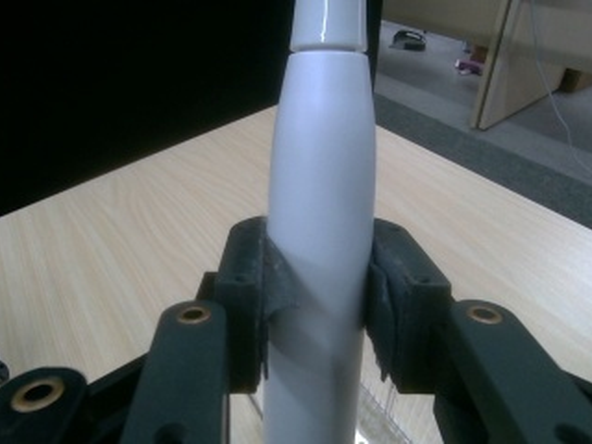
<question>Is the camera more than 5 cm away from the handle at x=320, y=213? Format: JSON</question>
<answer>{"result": true}</answer>
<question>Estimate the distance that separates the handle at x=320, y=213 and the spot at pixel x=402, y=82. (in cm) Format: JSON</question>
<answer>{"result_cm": 227.4}</answer>
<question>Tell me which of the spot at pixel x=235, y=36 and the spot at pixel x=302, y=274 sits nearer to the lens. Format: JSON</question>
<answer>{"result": "spot at pixel x=302, y=274"}</answer>
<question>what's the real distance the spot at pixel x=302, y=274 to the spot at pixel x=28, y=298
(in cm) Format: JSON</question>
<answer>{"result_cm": 39.5}</answer>
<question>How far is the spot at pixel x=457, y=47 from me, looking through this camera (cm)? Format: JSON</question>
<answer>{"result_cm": 244.4}</answer>
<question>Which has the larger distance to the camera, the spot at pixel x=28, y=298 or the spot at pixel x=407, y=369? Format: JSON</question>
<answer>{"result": "spot at pixel x=28, y=298"}</answer>
